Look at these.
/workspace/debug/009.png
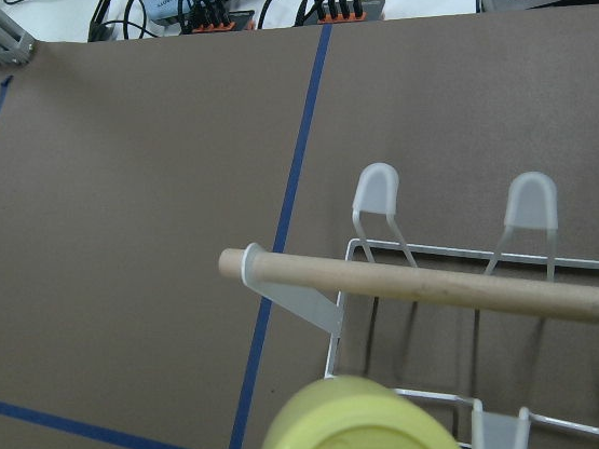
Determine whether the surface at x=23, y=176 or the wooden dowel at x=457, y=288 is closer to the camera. the wooden dowel at x=457, y=288
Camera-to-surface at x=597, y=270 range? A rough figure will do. approximately 0.33 m
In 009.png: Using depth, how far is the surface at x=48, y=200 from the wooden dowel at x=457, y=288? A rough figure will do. approximately 0.47 m
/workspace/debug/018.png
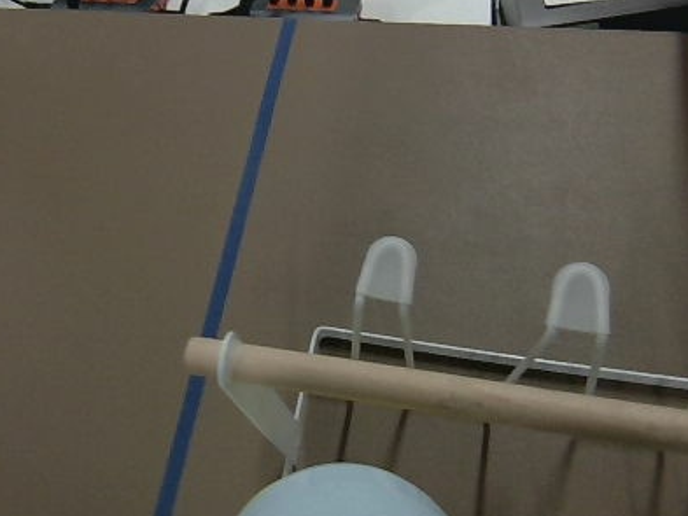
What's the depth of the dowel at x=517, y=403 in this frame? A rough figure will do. approximately 0.26 m
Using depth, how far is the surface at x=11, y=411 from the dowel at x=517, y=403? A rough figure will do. approximately 0.32 m
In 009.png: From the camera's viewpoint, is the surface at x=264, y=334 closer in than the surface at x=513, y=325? nope
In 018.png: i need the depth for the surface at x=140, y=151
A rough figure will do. approximately 0.52 m
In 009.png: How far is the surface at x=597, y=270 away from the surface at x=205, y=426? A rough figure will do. approximately 0.30 m
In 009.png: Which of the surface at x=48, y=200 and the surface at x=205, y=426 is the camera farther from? the surface at x=48, y=200
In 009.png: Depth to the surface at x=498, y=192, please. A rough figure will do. approximately 0.37 m
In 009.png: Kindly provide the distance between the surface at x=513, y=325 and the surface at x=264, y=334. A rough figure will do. approximately 0.18 m
